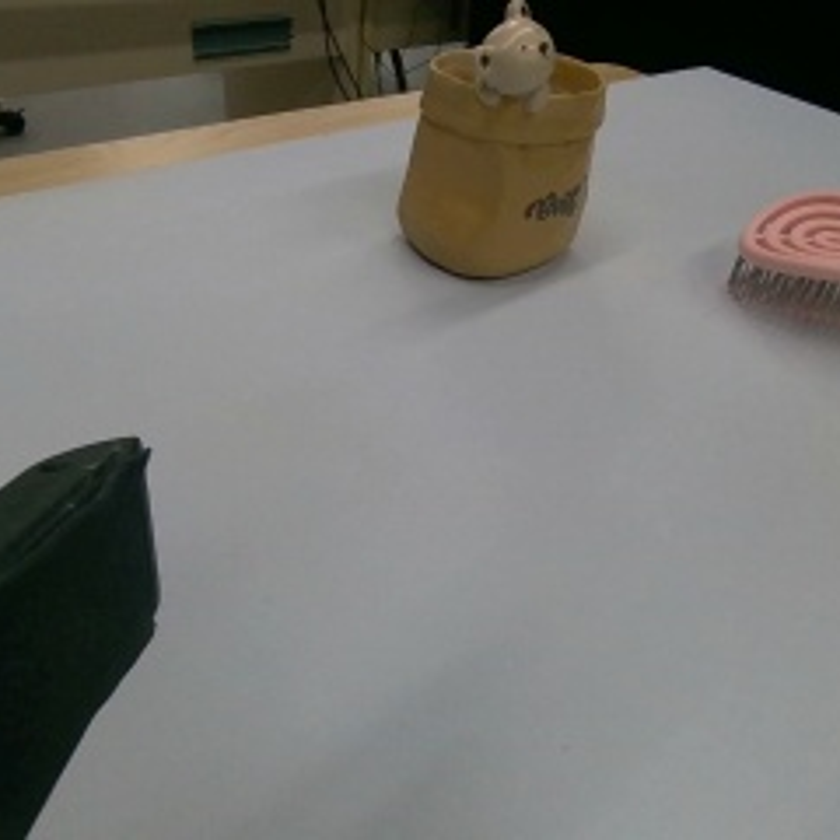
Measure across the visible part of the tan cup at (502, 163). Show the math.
Actual size: about 7.3 cm
Edge pixels: (415, 144), (586, 182)
Size in the image = sqrt((586 - 415)^2 + (182 - 144)^2) = 175 px
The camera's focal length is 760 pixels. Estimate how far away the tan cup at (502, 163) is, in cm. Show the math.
Depth = focal length * actual size / size in the image = 760 * 7.3 / 175 = 31.7 cm
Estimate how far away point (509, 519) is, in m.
0.224
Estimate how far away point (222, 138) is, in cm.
47.4
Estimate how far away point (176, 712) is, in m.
0.169
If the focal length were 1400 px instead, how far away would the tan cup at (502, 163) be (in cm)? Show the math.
Depth = focal length * actual size / size in the image = 1400 * 7.3 / 175 = 58.4 cm
